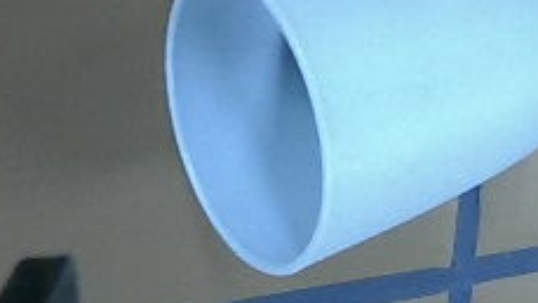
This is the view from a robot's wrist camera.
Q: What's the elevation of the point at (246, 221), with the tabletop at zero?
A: ~3.6 centimetres.
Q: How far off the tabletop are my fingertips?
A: ~15.7 centimetres.
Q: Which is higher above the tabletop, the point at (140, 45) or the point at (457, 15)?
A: The point at (457, 15).
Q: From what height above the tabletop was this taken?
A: ~27.9 centimetres.
